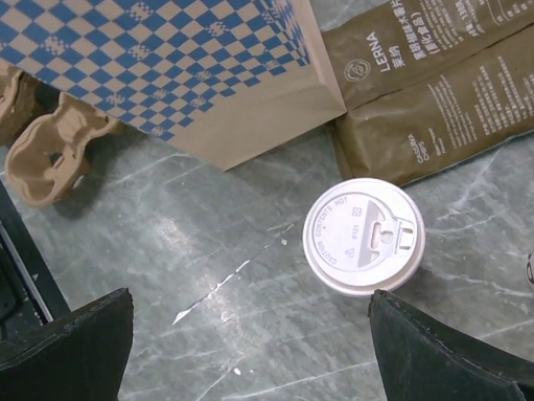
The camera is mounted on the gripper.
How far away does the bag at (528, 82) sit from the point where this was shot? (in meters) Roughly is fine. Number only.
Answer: 0.36
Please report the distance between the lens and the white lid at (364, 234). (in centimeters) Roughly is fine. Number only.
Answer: 30
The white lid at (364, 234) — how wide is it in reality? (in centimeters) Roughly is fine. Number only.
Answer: 9
